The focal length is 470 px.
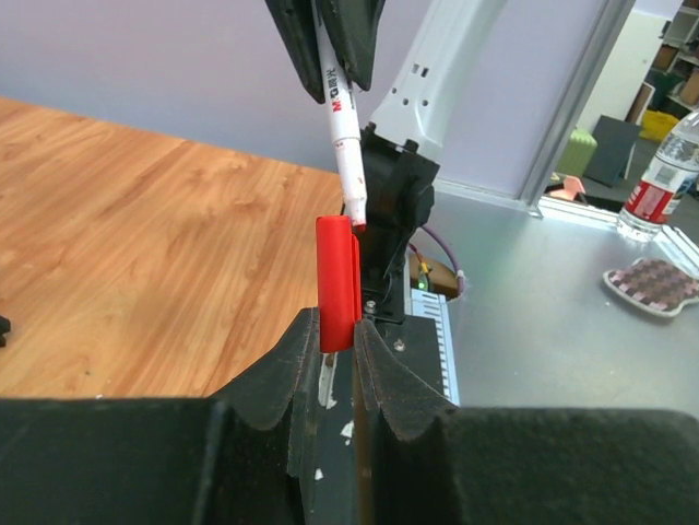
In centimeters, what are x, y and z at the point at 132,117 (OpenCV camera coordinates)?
(-36.7, -24.4, 78.7)

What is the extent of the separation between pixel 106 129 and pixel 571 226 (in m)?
0.73

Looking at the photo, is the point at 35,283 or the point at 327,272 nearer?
the point at 327,272

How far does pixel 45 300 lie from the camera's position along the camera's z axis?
39.6cm

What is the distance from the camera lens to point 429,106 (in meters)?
0.42

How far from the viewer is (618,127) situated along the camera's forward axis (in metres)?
3.46

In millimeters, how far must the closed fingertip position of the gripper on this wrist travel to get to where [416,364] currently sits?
288

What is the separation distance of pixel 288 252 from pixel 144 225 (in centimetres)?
16.2

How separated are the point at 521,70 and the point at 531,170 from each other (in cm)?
15.8

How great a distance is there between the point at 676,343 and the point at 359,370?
0.58 metres

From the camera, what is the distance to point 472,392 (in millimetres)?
413

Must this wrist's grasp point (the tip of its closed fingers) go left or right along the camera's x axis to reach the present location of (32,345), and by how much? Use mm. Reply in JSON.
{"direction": "left", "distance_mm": 241}

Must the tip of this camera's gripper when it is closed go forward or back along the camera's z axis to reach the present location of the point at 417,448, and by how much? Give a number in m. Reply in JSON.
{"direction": "back", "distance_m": 0.106}

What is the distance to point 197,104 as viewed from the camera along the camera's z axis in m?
0.77

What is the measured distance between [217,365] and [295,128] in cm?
50.1

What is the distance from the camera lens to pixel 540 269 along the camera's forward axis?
618 mm

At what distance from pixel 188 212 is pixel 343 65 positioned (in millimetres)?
446

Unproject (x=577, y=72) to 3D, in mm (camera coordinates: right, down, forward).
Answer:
(327, -272, 682)

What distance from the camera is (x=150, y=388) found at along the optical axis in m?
0.35

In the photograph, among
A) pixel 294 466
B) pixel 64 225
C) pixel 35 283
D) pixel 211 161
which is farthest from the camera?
pixel 211 161

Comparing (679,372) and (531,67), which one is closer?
(679,372)

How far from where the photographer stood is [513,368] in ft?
1.48

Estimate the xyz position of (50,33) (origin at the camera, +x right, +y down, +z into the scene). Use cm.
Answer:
(-47.0, -36.0, 72.6)

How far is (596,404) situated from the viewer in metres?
0.43

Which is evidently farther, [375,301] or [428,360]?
[375,301]

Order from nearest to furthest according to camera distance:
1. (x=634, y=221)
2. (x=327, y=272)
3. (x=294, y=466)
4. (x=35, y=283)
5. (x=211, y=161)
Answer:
(x=294, y=466)
(x=327, y=272)
(x=35, y=283)
(x=211, y=161)
(x=634, y=221)

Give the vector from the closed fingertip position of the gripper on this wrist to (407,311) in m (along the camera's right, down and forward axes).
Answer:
(0.064, 0.030, 0.338)
